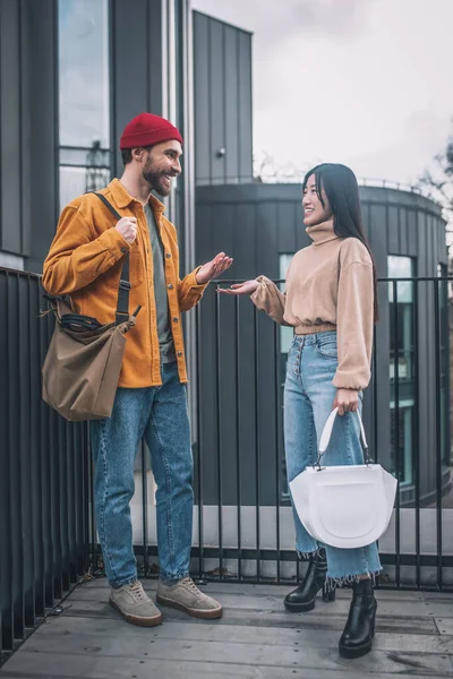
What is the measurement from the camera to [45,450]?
2.75 metres

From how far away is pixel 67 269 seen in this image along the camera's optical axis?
241 centimetres

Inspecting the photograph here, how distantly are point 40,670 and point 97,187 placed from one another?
6638mm

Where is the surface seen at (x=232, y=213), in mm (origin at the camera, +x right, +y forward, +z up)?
(134, 14672, 2714)

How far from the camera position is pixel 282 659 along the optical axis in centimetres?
235

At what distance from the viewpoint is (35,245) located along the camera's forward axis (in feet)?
27.3

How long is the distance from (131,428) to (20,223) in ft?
14.7

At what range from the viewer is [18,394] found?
252 centimetres

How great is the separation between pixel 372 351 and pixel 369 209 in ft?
43.9

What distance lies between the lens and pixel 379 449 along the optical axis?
16.0m

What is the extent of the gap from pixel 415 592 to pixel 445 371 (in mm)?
17787

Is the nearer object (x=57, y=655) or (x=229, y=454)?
(x=57, y=655)

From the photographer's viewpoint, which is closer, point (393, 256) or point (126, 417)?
point (126, 417)

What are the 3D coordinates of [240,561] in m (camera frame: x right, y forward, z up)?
(0.07, 3.21, -1.05)

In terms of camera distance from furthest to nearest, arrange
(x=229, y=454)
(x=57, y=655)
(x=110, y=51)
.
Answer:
(x=229, y=454)
(x=110, y=51)
(x=57, y=655)

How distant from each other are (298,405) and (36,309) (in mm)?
1103

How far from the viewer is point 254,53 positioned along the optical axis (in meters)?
18.4

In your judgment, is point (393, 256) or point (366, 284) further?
point (393, 256)

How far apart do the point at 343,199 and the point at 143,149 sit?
0.79 m

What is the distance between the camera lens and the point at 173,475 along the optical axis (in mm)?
2781

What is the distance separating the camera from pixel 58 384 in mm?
2453

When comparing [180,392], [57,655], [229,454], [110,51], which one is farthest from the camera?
[229,454]

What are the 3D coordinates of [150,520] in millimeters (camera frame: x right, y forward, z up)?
(-422, 3766, -996)
